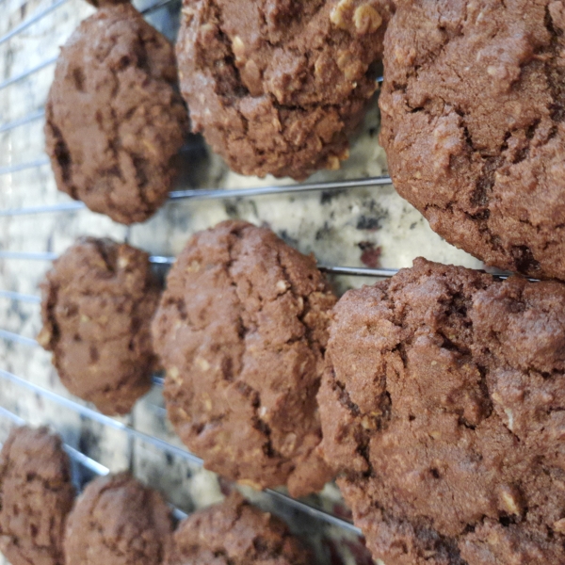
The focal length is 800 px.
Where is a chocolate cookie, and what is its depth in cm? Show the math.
Location: (247, 355)
Endpoints: (228, 221), (264, 487)
Apparent size = √((264 − 228)² + (487 − 221)²) = 268 px
Actual size ≈ 6.2 cm
Distance from the camera = focal length × actual size ÷ apparent size = 800 × 6.2 ÷ 268 = 18.5 cm
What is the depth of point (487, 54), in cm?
14.5
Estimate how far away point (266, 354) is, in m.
0.180
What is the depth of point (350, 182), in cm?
19.2
